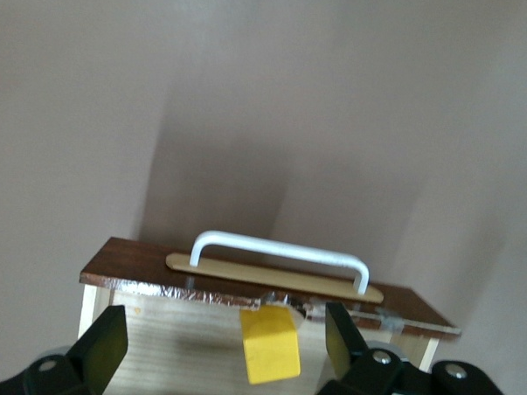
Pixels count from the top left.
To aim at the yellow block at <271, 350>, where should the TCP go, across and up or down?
Shift it 3.1cm to the right and 10.2cm down.
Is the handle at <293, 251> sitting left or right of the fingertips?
Right, judging by the image.
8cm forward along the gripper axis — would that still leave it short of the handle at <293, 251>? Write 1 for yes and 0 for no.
1
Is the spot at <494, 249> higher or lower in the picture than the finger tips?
The spot at <494, 249> is higher in the picture.
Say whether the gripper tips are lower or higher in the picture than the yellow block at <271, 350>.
The gripper tips are higher in the picture.
